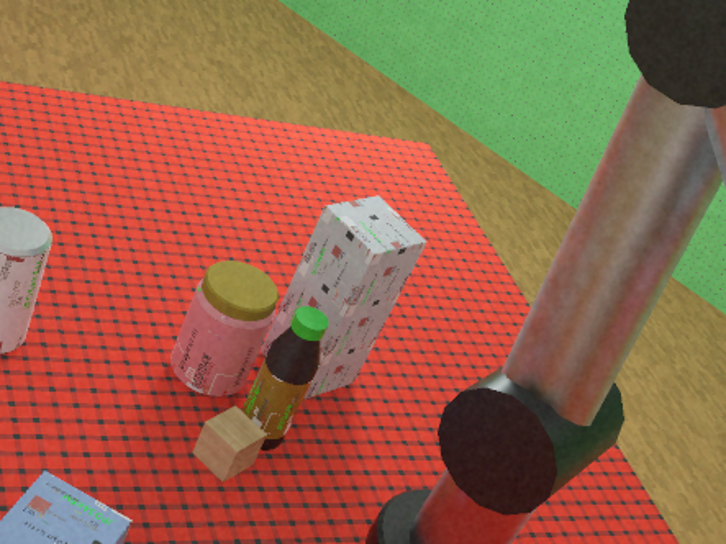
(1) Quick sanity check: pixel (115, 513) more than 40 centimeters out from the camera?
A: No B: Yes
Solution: B
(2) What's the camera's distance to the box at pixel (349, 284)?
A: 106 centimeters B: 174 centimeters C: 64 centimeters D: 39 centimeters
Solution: A
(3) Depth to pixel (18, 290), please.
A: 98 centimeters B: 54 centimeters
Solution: A
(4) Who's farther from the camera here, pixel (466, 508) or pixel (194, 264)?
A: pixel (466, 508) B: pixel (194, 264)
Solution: B
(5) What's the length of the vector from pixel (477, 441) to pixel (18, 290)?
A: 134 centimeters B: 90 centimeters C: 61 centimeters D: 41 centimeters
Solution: D
